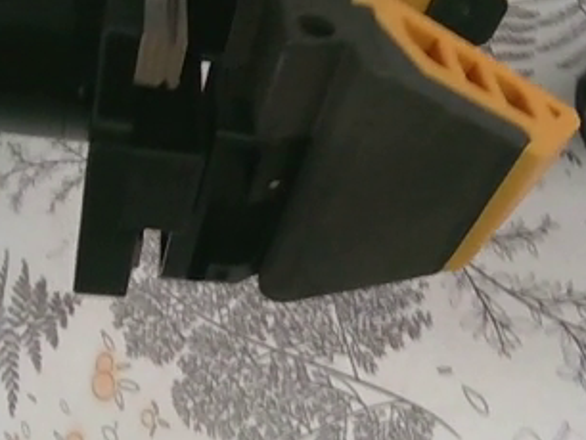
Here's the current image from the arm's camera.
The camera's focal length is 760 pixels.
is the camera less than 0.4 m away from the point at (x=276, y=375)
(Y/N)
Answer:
Y
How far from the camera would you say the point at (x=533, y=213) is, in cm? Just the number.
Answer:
20.5
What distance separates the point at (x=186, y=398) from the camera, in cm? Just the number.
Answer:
25.0
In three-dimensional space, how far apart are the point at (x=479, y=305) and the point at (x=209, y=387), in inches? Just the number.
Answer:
3.7
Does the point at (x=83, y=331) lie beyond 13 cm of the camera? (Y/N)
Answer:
Y
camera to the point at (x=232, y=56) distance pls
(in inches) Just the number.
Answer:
5.1
